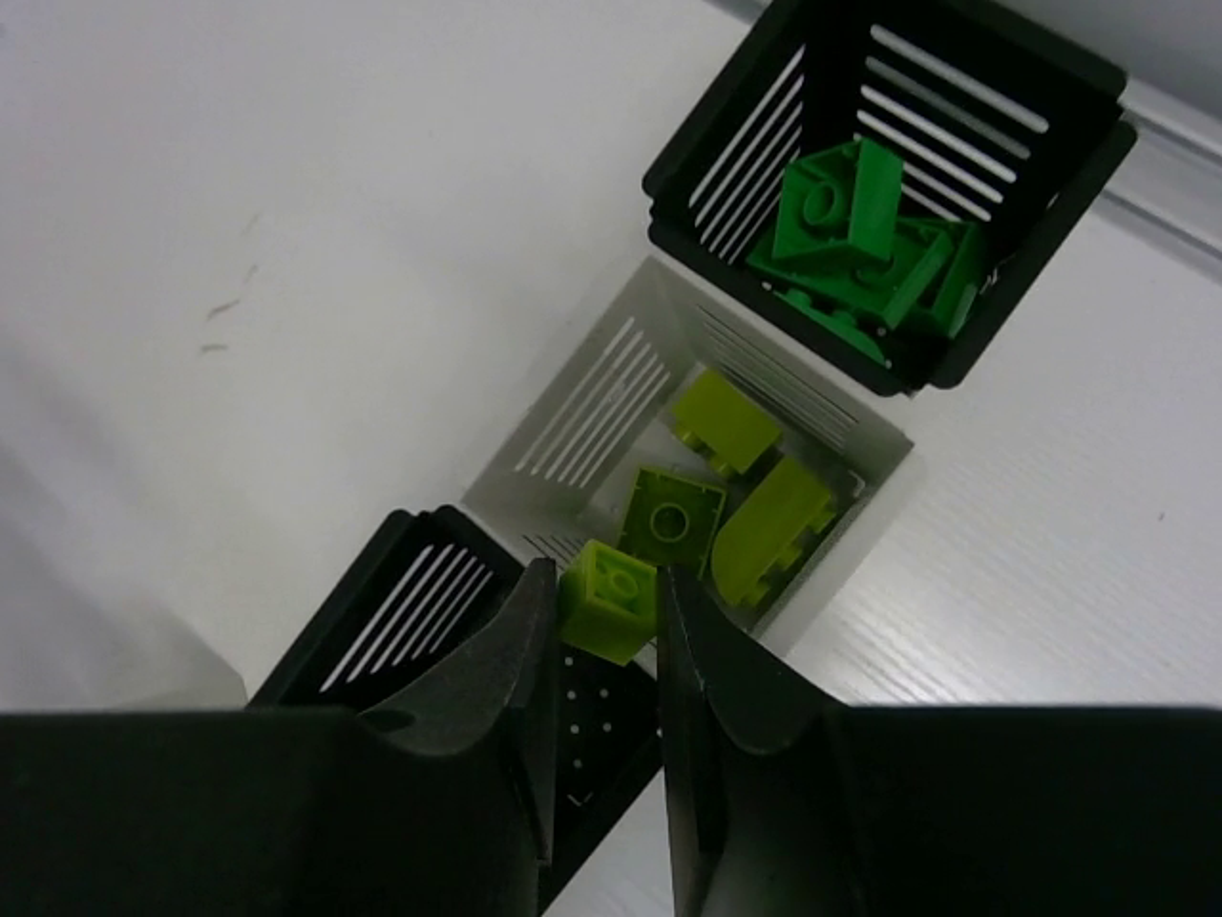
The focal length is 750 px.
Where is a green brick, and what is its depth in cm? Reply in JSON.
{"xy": [718, 421], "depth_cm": 24.2}
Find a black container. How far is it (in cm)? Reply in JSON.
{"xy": [999, 113], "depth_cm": 18.3}
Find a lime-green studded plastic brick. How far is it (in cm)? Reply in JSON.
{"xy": [608, 591], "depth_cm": 13.7}
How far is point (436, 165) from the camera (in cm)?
30.8
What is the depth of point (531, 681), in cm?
9.8
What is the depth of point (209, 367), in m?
0.32
